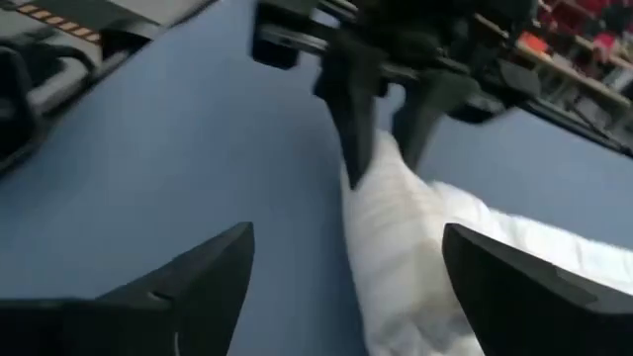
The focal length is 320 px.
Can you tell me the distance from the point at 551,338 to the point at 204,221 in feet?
0.451

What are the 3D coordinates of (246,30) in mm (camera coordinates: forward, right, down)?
(333, -73, -156)

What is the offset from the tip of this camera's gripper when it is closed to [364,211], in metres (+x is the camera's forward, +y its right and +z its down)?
(0.053, 0.013, -0.003)

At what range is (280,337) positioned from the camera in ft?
0.429

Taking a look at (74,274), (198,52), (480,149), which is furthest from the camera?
(480,149)

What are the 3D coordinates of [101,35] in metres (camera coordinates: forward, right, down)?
(0.225, -0.153, -0.102)

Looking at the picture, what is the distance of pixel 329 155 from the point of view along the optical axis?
235 mm

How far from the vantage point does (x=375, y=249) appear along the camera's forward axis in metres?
0.147

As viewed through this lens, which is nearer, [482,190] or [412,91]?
[412,91]

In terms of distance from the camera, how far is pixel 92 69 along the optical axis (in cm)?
19.7

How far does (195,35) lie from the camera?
0.280 meters

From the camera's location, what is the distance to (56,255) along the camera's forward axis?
11.9 centimetres

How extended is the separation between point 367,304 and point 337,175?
101 mm

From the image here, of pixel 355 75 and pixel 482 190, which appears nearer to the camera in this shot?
pixel 355 75

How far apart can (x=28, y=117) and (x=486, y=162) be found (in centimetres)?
36.5

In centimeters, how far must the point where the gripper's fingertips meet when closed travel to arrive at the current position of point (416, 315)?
4.7

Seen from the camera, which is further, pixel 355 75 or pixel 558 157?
pixel 558 157

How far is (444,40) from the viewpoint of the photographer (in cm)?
20.4

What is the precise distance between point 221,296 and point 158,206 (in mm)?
89

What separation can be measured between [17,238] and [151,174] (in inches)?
2.26

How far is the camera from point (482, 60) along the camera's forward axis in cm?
20.8

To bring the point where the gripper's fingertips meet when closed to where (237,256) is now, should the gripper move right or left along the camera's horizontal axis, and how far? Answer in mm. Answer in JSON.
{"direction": "left", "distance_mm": 33}

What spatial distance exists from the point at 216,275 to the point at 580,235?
0.359 m

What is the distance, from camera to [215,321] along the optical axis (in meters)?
0.077

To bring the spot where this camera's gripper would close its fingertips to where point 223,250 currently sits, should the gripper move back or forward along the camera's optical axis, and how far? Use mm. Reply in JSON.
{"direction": "back", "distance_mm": 29}

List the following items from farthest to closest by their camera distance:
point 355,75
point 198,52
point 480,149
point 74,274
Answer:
point 480,149 → point 198,52 → point 355,75 → point 74,274

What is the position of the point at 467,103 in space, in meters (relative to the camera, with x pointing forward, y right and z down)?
(0.229, 0.108, -0.055)
